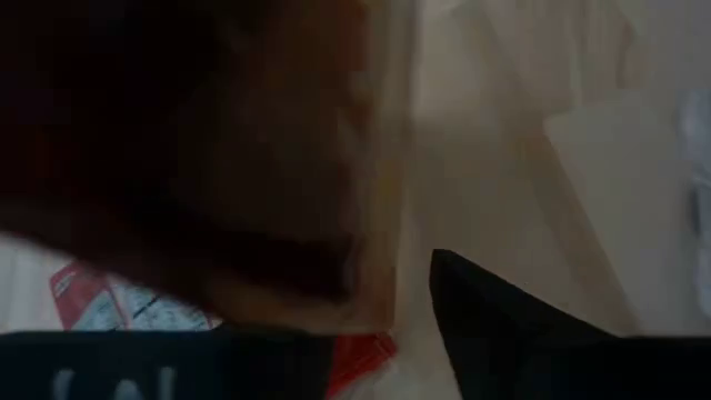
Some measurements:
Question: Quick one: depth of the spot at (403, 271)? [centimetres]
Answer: Roughly 15.9 cm

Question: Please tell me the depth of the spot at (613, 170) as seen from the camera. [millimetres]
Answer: Roughly 137 mm

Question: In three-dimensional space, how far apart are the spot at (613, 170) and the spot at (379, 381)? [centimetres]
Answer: Roughly 12.5 cm

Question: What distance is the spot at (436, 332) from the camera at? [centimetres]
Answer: Roughly 14.6 cm

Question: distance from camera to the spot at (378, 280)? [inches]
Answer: Roughly 6.3 in

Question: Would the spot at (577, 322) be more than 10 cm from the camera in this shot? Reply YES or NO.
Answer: NO

